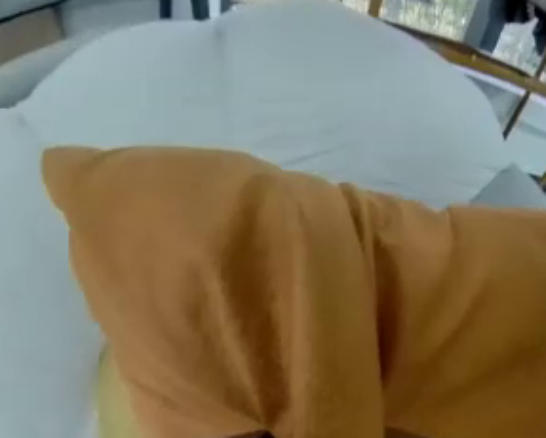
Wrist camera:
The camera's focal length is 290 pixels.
The range from the camera to point (172,63) is 33.9 cm.
Of the pair point (97,122) and the white seat at pixel (274,71), the one farther out is the white seat at pixel (274,71).
From the camera's viewpoint, the closer of point (411,183) and point (510,134) is point (411,183).
From the lens, point (299,86) is about 38.0 cm away.
From the viewpoint of this photo, point (255,107) is 37.9 cm away.
